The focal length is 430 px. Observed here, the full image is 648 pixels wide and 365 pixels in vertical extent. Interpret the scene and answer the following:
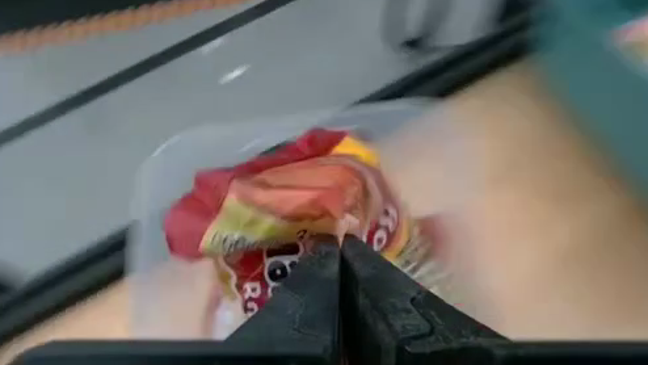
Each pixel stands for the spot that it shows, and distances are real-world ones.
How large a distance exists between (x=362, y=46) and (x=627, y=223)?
1.233m

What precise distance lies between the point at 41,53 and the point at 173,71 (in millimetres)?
563

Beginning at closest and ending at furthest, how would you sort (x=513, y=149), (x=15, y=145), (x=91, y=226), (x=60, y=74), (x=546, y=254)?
1. (x=546, y=254)
2. (x=513, y=149)
3. (x=91, y=226)
4. (x=15, y=145)
5. (x=60, y=74)

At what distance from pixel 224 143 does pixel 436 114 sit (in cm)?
13.9

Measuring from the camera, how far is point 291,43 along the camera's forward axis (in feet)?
4.619

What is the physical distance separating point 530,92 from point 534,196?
0.239ft

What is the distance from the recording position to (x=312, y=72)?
1.340 meters

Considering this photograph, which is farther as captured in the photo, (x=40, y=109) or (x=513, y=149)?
(x=40, y=109)

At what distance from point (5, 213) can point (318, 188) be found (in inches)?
56.41

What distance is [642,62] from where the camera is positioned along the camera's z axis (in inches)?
8.03

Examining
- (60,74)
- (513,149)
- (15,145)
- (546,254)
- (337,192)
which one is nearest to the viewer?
(337,192)

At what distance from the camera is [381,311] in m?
0.069

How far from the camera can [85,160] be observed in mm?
1256

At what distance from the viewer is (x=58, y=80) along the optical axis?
1430 millimetres

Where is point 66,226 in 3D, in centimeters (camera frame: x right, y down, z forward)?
(-72.8, 12.4, 115.2)

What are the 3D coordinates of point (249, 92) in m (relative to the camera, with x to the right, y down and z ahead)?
(-0.234, -0.281, 1.323)

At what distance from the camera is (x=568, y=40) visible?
0.246 metres

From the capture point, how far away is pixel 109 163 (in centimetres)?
124.3

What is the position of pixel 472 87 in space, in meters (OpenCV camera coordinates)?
(0.095, -0.061, 0.277)

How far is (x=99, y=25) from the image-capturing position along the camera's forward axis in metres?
1.546

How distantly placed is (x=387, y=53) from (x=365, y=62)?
79 millimetres

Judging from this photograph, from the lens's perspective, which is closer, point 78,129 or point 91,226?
point 91,226

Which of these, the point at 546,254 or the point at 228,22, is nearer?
the point at 546,254
